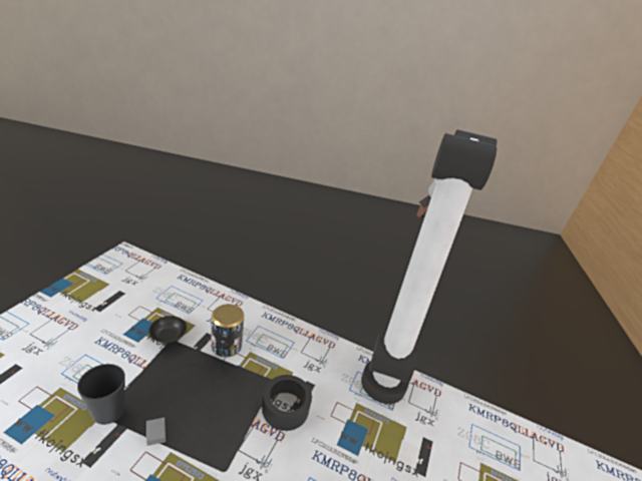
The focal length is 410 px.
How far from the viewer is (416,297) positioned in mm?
813

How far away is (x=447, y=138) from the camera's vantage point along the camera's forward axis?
70.6 centimetres

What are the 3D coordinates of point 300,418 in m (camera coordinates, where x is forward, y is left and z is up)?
(0.821, 0.042, -0.360)

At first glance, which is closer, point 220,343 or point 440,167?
point 440,167

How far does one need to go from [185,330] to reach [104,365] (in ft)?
0.710

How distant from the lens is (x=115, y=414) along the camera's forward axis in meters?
0.778

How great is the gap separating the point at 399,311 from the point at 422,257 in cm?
13.3

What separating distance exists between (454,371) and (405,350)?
1503 millimetres

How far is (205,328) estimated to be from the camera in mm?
1021

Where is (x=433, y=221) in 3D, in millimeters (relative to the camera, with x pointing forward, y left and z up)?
(757, -211, 35)

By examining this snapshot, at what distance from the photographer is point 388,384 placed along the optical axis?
3.001ft

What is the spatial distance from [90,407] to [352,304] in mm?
1866

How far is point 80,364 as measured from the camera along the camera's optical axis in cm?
88.3

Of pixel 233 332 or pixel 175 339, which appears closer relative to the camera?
pixel 233 332

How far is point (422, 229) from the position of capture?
783mm

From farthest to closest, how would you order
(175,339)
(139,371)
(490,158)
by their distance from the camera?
(175,339), (139,371), (490,158)

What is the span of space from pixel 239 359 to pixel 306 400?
8.17 inches

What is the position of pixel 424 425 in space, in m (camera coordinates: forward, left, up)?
(0.894, -0.229, -0.408)

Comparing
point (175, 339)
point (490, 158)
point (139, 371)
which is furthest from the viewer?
point (175, 339)

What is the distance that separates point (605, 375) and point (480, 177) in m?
2.312

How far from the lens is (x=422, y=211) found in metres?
1.166

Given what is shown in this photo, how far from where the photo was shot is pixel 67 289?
3.462ft
